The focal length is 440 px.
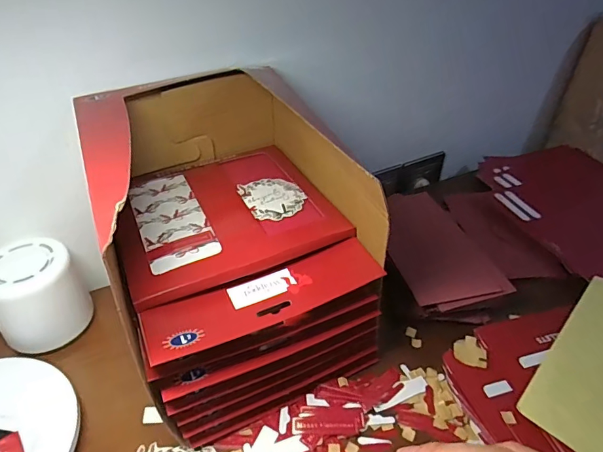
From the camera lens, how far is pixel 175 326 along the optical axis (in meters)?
0.326

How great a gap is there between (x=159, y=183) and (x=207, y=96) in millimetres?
107

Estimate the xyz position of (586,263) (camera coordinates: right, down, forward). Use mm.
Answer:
(509, 66, 782)

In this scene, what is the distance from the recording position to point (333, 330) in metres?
0.388

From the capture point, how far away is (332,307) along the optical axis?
37.5 centimetres

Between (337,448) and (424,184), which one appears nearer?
(337,448)

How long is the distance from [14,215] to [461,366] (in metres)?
0.585

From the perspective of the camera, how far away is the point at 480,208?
0.640 metres

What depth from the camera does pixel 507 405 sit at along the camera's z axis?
15.32 inches

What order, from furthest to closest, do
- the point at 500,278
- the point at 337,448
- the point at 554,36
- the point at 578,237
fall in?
the point at 578,237
the point at 554,36
the point at 500,278
the point at 337,448

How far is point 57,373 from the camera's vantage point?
1.339 feet

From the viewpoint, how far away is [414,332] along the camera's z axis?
0.477 metres

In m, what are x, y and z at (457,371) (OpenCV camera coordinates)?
(0.146, 0.135, 0.413)

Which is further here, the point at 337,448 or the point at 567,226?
the point at 567,226

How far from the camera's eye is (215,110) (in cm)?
47.6

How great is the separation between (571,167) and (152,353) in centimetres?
75.7

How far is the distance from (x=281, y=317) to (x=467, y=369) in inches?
7.74

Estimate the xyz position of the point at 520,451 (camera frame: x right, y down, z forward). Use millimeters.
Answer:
(101, 103, 204)

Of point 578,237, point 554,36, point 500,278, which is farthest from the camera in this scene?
point 578,237

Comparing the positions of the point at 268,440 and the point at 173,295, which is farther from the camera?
the point at 268,440

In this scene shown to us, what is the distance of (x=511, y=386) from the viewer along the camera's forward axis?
40.3 centimetres

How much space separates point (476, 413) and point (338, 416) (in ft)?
0.394

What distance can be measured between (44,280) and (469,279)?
1.427ft
